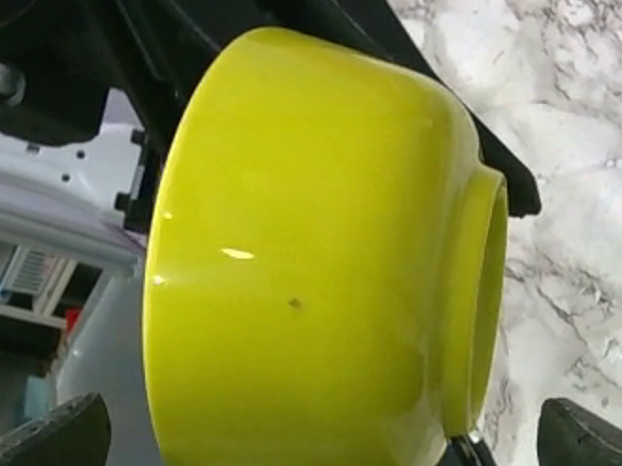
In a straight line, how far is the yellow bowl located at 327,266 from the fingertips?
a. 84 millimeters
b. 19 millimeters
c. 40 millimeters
c

